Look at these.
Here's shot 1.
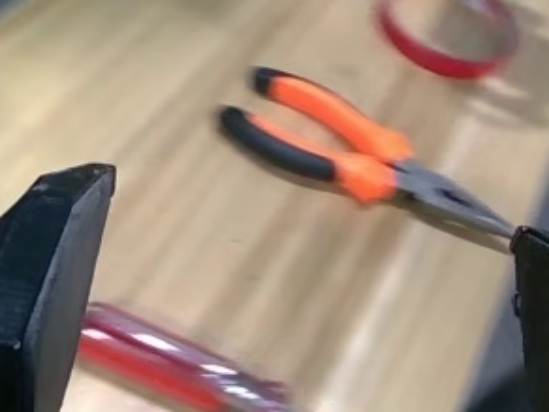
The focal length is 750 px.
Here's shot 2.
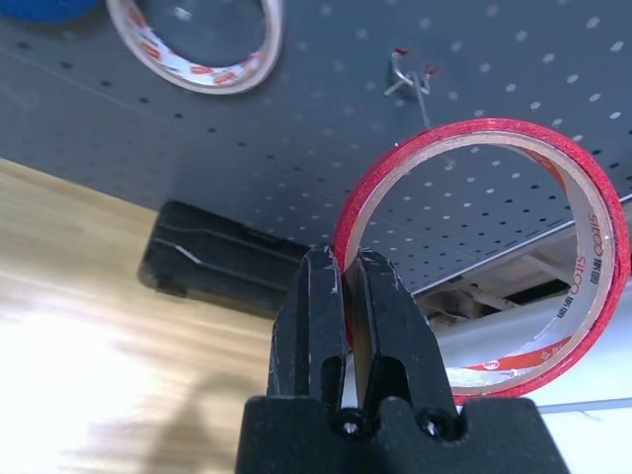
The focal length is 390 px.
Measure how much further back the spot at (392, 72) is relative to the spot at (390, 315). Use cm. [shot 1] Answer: 9.5 cm
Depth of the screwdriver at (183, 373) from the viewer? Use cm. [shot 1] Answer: 28.2 cm
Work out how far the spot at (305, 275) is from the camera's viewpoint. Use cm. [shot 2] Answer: 10.6 cm
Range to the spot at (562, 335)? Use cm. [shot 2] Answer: 13.6 cm
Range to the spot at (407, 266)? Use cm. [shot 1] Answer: 34.0 cm
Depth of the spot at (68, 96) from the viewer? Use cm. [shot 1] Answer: 35.9 cm
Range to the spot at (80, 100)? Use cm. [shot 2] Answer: 26.8 cm
